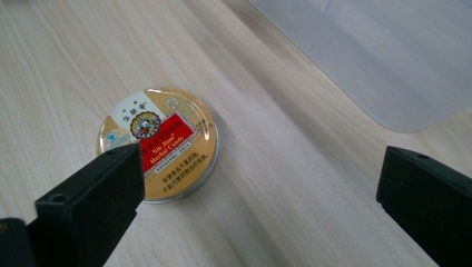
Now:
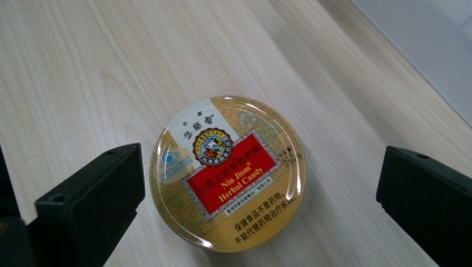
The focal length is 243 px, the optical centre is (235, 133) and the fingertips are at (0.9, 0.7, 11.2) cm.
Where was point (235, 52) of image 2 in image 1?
[169, 58]
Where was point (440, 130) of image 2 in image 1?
[328, 102]
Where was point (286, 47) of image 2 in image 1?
[210, 50]
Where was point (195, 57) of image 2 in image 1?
[137, 64]
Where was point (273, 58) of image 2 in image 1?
[200, 59]
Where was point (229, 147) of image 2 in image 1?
[158, 124]
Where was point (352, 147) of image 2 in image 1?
[262, 120]
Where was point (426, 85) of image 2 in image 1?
[318, 69]
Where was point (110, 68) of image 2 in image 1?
[67, 78]
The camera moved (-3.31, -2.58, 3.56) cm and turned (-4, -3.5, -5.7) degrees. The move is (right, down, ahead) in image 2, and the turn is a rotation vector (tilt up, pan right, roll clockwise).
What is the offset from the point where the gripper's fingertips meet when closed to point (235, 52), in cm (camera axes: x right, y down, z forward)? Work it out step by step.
Match in image 1: (169, 58)
Lens distortion: small
Corrected for the turn = (169, 58) rotated by (4, 3.5, 5.7) degrees = (192, 35)
Shift in x = 192 - 235 = -43 px
Pixels from centre = 192 - 235 = -43 px
Depth = (focal length * move right - pixels from centre * move ahead) / shift = (243 * (-3.31) - (-43) * 3.56) / (-43) = (-804.33 - (-153.08)) / (-43) = -651.25 / (-43) = 15.1 cm
Right of the camera = (x - centre x) * depth / focal length = (235 - 235) * 15.1 / 243 = 0.0 cm
Down from the camera = (y - centre y) * depth / focal length = (52 - 133) * 15.1 / 243 = -5.0 cm
From the fingertips = (right, down, depth) - fingertips = (0.0, -5.0, 15.1) - (0.9, 0.7, 11.2) = (-0.9, -5.7, 3.9) cm
Between the fingers? no
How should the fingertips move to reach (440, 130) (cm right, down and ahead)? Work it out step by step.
Match in image 1: (328, 102)
Lens distortion: small
Corrected for the turn = (328, 102) rotated by (4, 3.5, 5.7) degrees = (350, 94)
Shift in x = 350 - 440 = -90 px
Pixels from centre = 350 - 235 = 115 px
Depth = (focal length * move right - pixels from centre * move ahead) / shift = (243 * (-3.31) - 115 * 3.56) / (-90) = (-804.33 - 409.4) / (-90) = -1213.73 / (-90) = 13.5 cm
Right of the camera = (x - centre x) * depth / focal length = (440 - 235) * 13.5 / 243 = 11.4 cm
Down from the camera = (y - centre y) * depth / focal length = (130 - 133) * 13.5 / 243 = -0.2 cm
From the fingertips = (right, down, depth) - fingertips = (11.4, -0.2, 13.5) - (0.9, 0.7, 11.2) = (10.5, -0.9, 2.3) cm
Between the fingers? no
